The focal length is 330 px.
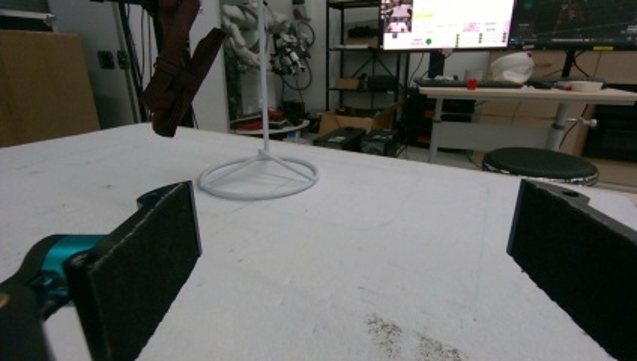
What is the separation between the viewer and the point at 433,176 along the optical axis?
37.9 cm

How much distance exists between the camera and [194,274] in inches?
8.37

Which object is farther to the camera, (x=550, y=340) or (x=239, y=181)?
(x=239, y=181)

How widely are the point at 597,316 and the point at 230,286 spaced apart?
179 mm

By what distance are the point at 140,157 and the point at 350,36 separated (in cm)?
269.7

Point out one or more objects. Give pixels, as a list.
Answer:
- tie [175, 74]

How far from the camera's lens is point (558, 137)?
5.182 feet

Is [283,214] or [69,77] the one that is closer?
[283,214]

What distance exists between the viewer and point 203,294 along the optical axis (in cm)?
19.6

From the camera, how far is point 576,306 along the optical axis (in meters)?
0.07

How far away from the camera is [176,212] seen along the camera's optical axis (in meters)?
0.08

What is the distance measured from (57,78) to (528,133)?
2.24 meters

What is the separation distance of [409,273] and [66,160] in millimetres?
479

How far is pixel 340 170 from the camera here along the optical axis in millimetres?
404

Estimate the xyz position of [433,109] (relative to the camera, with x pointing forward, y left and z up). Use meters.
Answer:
(2.451, -0.868, 0.534)

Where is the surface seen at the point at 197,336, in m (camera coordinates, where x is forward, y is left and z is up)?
(0.166, 0.061, -0.080)

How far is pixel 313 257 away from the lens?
231mm

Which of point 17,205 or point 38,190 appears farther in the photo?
point 38,190
